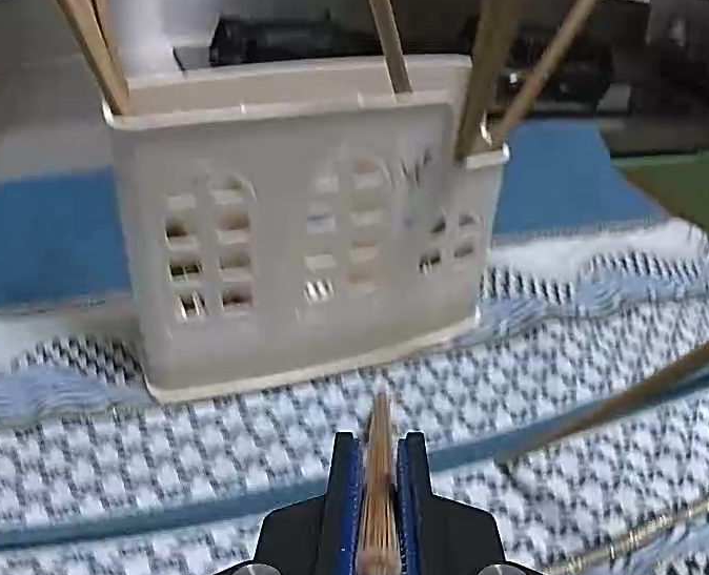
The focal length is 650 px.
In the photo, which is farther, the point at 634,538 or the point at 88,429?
the point at 88,429

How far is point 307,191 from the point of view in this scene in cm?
27.5

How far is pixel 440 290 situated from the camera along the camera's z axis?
347 millimetres

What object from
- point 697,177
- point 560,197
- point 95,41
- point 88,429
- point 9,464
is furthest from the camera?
point 697,177

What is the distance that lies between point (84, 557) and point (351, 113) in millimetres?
214

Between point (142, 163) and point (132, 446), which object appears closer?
point (142, 163)

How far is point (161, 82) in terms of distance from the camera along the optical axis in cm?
28.3

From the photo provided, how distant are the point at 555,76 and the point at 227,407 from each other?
854mm

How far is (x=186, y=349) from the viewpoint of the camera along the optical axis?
300 millimetres

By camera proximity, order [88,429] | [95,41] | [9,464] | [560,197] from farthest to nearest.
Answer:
[560,197] > [88,429] > [9,464] > [95,41]

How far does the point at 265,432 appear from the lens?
0.297 m

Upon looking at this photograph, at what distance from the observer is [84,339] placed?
0.345 meters

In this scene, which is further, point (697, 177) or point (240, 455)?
point (697, 177)

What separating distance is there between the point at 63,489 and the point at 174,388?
3.07 inches

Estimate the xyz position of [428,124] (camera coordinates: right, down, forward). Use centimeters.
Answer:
(3.3, -7.3, 28.2)

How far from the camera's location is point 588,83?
97.7cm

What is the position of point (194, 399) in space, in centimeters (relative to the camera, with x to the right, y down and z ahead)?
(-8.0, 5.5, 31.2)

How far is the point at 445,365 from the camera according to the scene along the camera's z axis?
346mm

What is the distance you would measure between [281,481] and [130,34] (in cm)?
93.2

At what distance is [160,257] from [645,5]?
145.2 cm

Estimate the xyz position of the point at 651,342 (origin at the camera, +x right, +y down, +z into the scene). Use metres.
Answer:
(0.181, 0.033, 0.366)

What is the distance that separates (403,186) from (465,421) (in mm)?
117

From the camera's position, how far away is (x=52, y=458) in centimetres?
27.0
